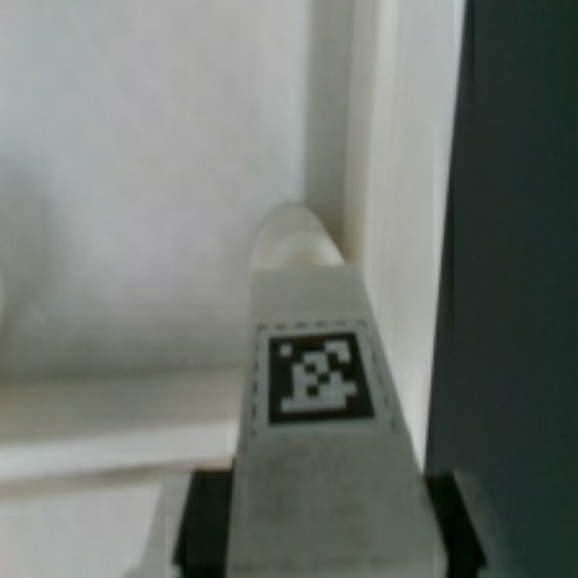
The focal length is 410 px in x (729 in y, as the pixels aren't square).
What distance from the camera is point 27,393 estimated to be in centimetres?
13.9

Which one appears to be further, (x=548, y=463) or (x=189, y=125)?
(x=548, y=463)

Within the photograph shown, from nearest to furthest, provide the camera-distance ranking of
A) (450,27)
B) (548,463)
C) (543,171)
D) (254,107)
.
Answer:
(450,27), (254,107), (543,171), (548,463)

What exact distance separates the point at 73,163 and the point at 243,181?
5.6 centimetres

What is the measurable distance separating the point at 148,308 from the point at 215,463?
4.1 cm

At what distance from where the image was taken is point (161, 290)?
0.147 m

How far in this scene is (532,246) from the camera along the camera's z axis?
17.3 cm

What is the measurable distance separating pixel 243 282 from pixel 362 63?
6.1cm

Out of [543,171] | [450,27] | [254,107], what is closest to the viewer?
[450,27]

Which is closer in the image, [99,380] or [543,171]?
[99,380]

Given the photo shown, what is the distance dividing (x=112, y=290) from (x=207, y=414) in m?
0.043

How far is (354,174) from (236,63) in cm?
4.6

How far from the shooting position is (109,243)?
14.2 cm

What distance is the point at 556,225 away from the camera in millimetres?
173

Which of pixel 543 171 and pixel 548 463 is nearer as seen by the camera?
pixel 543 171

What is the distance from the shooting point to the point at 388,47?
120mm

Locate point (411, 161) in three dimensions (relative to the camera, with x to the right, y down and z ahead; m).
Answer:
(0.037, -0.022, 0.127)

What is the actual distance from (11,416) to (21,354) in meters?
0.017

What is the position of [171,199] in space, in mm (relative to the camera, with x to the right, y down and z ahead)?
(-43, -17, 143)

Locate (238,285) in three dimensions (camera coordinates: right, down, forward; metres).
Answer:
(-0.020, 0.000, 0.152)

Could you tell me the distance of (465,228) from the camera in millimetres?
166

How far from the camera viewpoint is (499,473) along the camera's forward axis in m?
0.190

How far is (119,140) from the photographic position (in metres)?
0.137
